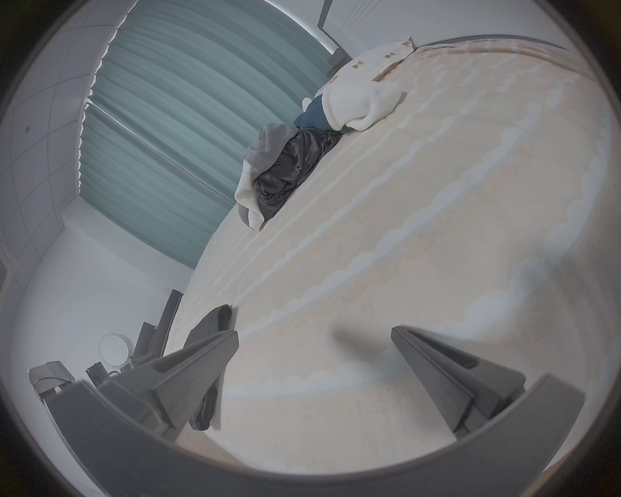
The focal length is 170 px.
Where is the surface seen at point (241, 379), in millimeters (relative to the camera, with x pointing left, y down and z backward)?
(83, 159, -164)

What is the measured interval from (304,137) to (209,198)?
1.811 m

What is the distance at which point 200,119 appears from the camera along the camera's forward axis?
43.86 inches

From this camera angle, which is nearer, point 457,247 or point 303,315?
point 457,247

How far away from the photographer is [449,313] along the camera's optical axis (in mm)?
70

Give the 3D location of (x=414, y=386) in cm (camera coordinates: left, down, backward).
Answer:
(-5.5, 7.2, -6.4)

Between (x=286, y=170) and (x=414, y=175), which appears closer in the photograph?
(x=414, y=175)

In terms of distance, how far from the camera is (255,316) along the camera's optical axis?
0.213m

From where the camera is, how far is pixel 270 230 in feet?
1.109

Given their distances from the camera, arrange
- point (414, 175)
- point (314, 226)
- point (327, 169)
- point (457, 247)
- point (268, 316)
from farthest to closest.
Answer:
point (327, 169) → point (314, 226) → point (268, 316) → point (414, 175) → point (457, 247)

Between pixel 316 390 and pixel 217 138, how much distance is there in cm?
185.1

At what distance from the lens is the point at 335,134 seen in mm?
332

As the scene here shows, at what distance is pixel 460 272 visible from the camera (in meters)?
0.075

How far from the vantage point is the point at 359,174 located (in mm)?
204

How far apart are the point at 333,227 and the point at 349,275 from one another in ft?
0.226

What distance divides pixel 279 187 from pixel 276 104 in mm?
1380

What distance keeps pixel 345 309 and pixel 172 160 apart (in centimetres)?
212.2

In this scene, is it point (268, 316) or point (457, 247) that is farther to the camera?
point (268, 316)

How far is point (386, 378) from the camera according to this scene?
7.7cm

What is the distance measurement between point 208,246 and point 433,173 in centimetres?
159.7

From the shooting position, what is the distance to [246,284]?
0.947 feet

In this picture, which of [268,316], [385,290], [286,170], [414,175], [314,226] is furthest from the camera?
[286,170]

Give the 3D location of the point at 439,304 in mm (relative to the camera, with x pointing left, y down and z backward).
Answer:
(-72, 31, -77)
